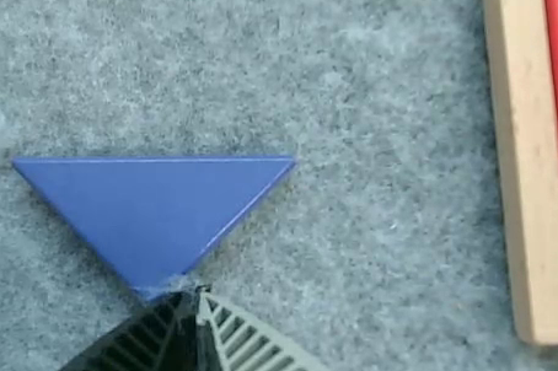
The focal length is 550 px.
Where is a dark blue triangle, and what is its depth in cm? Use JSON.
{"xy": [155, 208], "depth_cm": 12.2}
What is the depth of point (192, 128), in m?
0.128
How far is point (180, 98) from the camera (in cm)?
12.8
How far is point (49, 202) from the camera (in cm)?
12.4
